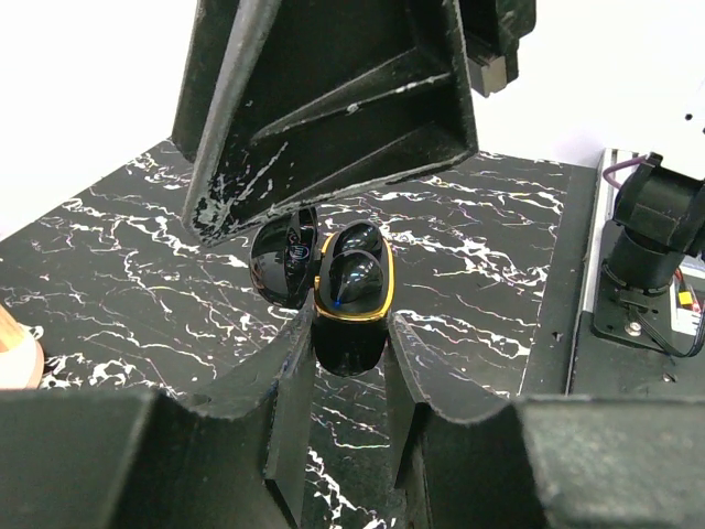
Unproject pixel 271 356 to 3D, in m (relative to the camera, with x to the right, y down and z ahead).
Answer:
(-0.019, 0.021, 0.101)

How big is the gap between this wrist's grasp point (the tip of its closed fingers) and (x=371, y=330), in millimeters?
30

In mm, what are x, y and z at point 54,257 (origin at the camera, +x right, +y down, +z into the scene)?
(-401, -15, 569)

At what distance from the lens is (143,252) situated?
0.567m

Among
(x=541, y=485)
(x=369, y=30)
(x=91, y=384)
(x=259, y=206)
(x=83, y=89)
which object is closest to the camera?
(x=541, y=485)

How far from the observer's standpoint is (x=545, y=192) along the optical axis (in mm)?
619

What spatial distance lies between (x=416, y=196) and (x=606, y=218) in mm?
255

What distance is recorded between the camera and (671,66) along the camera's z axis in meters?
0.586

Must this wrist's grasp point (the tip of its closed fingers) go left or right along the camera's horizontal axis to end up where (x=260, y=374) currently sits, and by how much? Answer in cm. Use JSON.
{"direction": "left", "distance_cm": 1.8}

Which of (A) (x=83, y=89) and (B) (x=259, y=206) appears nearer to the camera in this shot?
(B) (x=259, y=206)

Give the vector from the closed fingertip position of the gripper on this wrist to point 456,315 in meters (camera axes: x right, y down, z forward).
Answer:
(0.112, 0.032, 0.314)

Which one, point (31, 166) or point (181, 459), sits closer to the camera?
point (181, 459)

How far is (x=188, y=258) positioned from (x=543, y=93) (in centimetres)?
58.4

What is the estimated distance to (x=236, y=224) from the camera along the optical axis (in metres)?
0.116

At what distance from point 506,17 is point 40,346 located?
51.4 cm

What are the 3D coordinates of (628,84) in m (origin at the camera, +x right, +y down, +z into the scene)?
(0.398, -0.267, 0.616)

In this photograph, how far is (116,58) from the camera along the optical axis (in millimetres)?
684

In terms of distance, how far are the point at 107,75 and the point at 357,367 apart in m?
0.757

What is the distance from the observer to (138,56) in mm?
717

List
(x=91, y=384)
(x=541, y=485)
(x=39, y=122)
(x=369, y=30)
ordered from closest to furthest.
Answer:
1. (x=541, y=485)
2. (x=369, y=30)
3. (x=91, y=384)
4. (x=39, y=122)

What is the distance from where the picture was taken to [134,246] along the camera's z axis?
0.578 meters

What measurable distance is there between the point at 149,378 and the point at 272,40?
41.5 cm

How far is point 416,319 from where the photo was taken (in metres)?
0.462

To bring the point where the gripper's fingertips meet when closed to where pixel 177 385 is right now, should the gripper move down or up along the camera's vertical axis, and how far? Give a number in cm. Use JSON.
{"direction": "down", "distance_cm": 9.5}

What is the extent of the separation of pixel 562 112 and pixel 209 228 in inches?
28.00

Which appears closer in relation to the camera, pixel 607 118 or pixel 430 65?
pixel 430 65

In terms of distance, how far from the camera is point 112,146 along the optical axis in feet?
2.370
